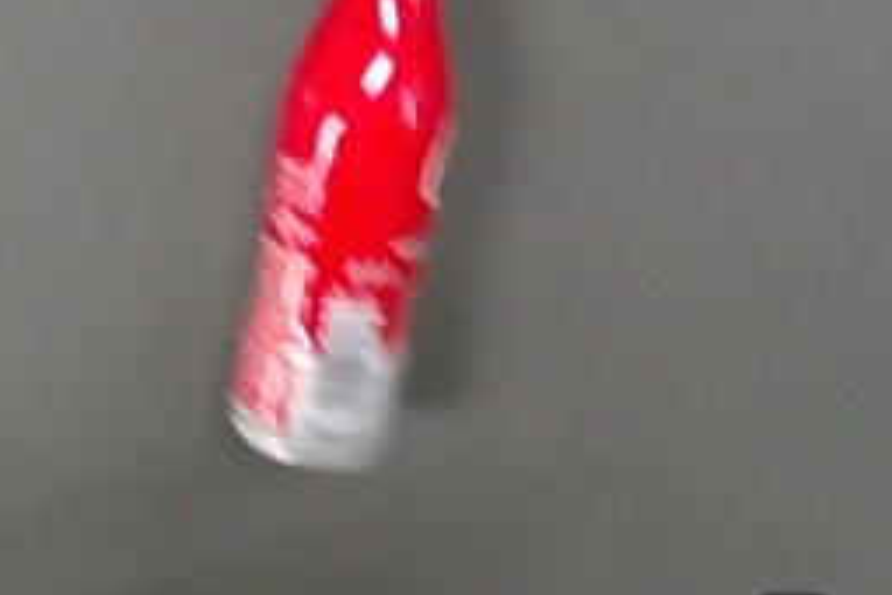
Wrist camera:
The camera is 17.2 inches above the table.
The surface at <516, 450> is 0.0 inches above the table.
